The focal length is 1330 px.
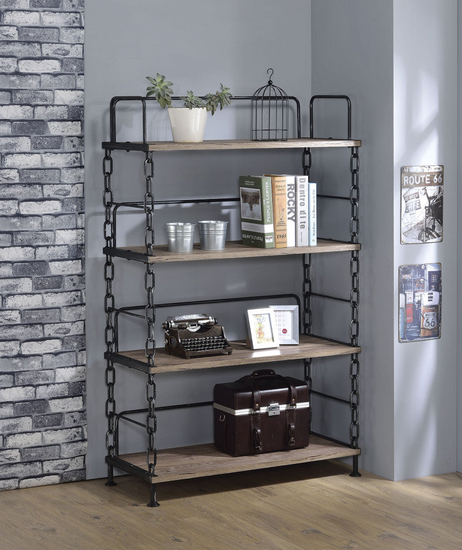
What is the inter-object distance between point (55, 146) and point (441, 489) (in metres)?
2.25

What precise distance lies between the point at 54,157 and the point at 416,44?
165 cm

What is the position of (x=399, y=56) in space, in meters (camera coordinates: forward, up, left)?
(5.68, 0.93, -0.72)

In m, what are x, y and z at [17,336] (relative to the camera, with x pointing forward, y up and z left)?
(5.82, -0.27, 0.93)

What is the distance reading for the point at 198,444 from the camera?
6.38 metres

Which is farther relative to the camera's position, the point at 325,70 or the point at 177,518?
the point at 325,70

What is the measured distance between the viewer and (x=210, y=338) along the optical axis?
5.86 m

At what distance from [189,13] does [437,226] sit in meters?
1.50

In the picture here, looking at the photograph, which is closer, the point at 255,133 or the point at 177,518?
the point at 177,518

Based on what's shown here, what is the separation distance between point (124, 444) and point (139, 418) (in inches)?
5.5

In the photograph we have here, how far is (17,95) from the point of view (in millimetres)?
5688

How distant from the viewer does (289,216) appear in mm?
5855

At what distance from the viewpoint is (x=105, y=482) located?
6.02 metres

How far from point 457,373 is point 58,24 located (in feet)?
7.81

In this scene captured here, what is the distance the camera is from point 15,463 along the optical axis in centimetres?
588

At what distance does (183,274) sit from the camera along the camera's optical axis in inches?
247

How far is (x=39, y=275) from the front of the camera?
585 cm

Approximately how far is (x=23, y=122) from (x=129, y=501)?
1679 millimetres

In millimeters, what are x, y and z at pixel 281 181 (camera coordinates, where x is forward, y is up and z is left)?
(5802, 408, -219)

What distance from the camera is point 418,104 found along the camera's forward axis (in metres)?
5.81
